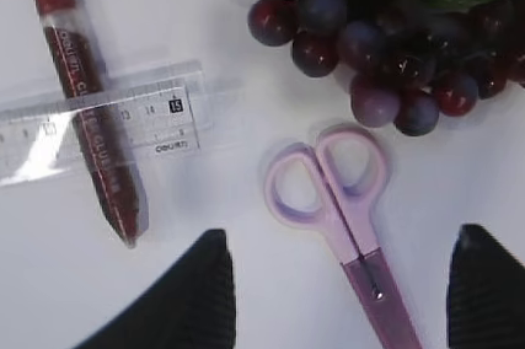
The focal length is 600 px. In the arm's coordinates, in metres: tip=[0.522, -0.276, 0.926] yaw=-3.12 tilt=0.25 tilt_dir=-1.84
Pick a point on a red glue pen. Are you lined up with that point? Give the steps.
Red glue pen: at (81, 81)
Spot straight below the gripper: (309, 119)
Gap right in the image: about -0.089 m
Gap up in the image: about 0.018 m
Image right, in the arm's axes = (cos(yaw), sin(yaw)) = (cos(-3.12), sin(-3.12)) = (-1.000, -0.022)
Image up, in the arm's axes = (-sin(yaw), cos(yaw)) = (0.022, -1.000)
Move = gap right * image right + gap up * image up = -0.089 * (-1.000, -0.022) + 0.018 * (0.022, -1.000) = (0.089, -0.016) m
Target = tip + move = (0.522, -0.276) + (0.089, -0.016) = (0.611, -0.292) m
Distance to move = sqrt(0.089^2 + (-0.016)^2) = 0.090 m
Lined up (within 0.02 m)? 0.090 >= 0.02, so no
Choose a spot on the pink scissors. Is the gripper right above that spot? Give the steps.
Pink scissors: at (348, 234)
Spot straight below the gripper: (309, 119)
Gap right in the image: about 0.016 m
Gap up in the image: about -0.048 m
Image right, in the arm's axes = (cos(yaw), sin(yaw)) = (cos(-3.12), sin(-3.12)) = (-1.000, -0.022)
Image up, in the arm's axes = (-sin(yaw), cos(yaw)) = (0.022, -1.000)
Move = gap right * image right + gap up * image up = 0.016 * (-1.000, -0.022) + (-0.048) * (0.022, -1.000) = (-0.017, 0.048) m
Target = tip + move = (0.522, -0.276) + (-0.017, 0.048) = (0.505, -0.228) m
Distance to move = sqrt((-0.017)^2 + 0.048^2) = 0.051 m
Lined up (within 0.02 m)? 0.051 >= 0.02, so no
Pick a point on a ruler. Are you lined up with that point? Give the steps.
Ruler: at (73, 135)
Spot straight below the gripper: (309, 119)
Gap right in the image: about -0.093 m
Gap up in the image: about -0.003 m
Image right, in the arm's axes = (cos(yaw), sin(yaw)) = (cos(-3.12), sin(-3.12)) = (-1.000, -0.022)
Image up, in the arm's axes = (-sin(yaw), cos(yaw)) = (0.022, -1.000)
Move = gap right * image right + gap up * image up = -0.093 * (-1.000, -0.022) + (-0.003) * (0.022, -1.000) = (0.093, 0.005) m
Target = tip + move = (0.522, -0.276) + (0.093, 0.005) = (0.615, -0.271) m
Distance to move = sqrt(0.093^2 + 0.005^2) = 0.093 m
Lined up (within 0.02 m)? 0.093 >= 0.02, so no
